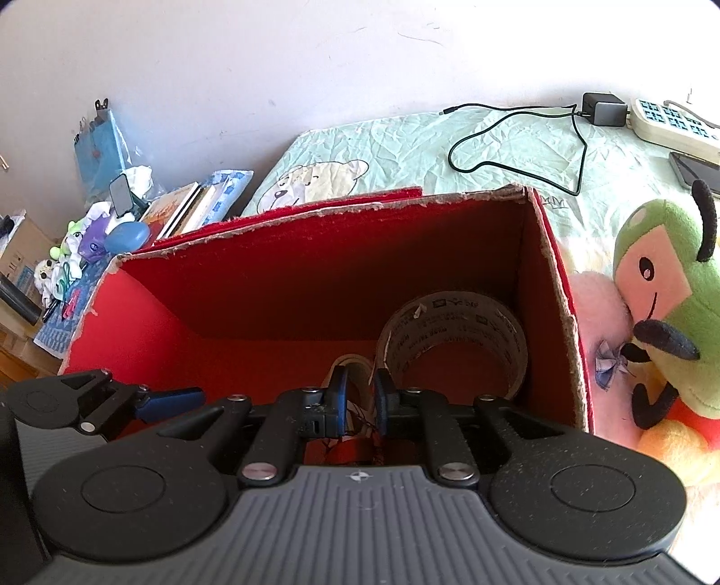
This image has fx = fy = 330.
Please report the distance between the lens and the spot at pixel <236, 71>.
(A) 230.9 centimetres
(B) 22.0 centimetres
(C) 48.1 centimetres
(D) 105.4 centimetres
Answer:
C
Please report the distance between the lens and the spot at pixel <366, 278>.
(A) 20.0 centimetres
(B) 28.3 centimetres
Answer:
A
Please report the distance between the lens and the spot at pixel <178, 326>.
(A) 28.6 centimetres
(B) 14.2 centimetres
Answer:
A
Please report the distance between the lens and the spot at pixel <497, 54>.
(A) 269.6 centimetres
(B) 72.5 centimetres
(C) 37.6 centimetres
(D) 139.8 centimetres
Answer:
C
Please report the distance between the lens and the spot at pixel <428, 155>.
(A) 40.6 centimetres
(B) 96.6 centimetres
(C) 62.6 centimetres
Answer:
A
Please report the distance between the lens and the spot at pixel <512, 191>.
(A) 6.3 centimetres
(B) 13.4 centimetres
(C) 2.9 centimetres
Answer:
B
